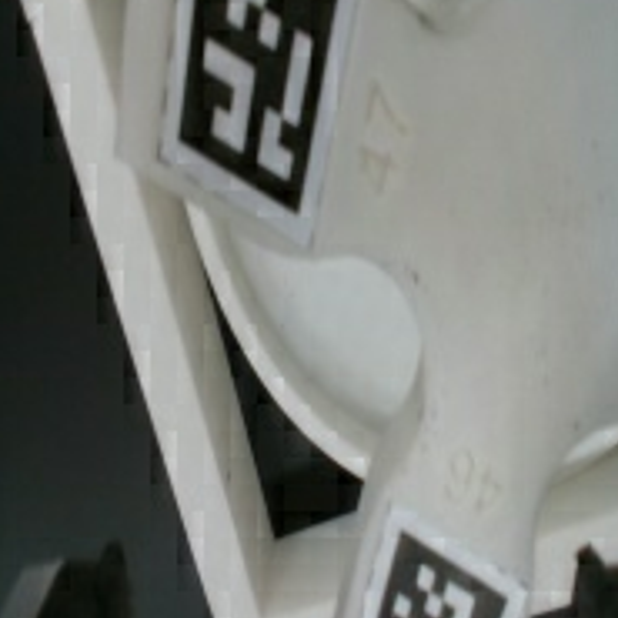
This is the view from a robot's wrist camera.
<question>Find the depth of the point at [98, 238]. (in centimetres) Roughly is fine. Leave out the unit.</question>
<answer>19</answer>
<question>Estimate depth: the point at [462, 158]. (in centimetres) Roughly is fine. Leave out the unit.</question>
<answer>8</answer>
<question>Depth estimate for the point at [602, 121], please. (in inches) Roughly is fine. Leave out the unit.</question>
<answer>3</answer>
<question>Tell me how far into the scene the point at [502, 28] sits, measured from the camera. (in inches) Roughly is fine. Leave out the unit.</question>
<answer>3</answer>
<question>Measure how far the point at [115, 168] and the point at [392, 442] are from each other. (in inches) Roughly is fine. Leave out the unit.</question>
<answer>5</answer>
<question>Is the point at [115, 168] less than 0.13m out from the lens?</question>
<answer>No</answer>
